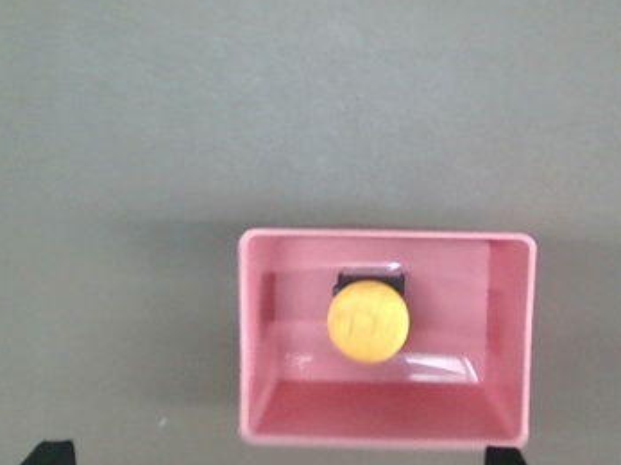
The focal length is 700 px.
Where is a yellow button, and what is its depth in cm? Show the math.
Location: (369, 321)
Edge pixels: (368, 279), (368, 362)
Span in the image = 362 - 279 = 83 px
Real span ≈ 3.9 cm
Depth = focal length · real span / span in the image = 700 · 3.9 / 83 = 32.9 cm
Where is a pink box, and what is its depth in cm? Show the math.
Location: (457, 387)
Edge pixels: (384, 446), (388, 231)
Span in the image = √((388 - 384)² + (446 - 231)²) = 215 px
Real span ≈ 12.1 cm
Depth = focal length · real span / span in the image = 700 · 12.1 / 215 = 39.4 cm
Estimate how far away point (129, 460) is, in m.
0.426
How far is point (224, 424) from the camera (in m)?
0.422
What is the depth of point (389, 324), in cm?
32.7
